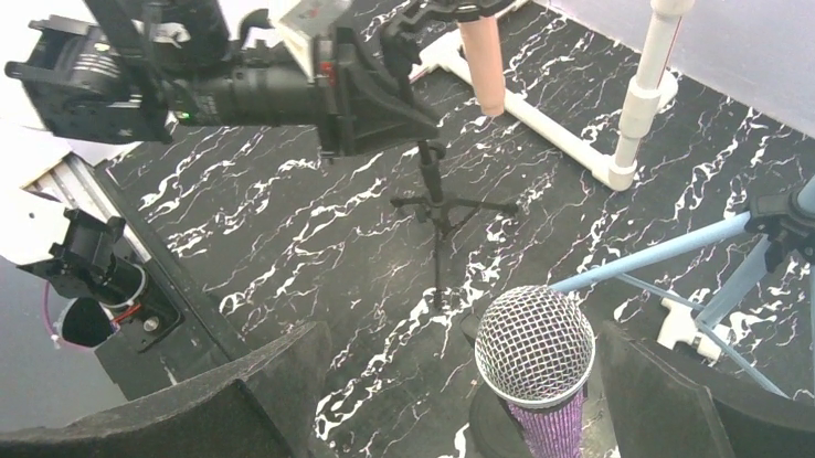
closer_to_gripper the pink microphone at pixel (479, 30) or the glittery purple microphone at pixel (535, 344) = The glittery purple microphone
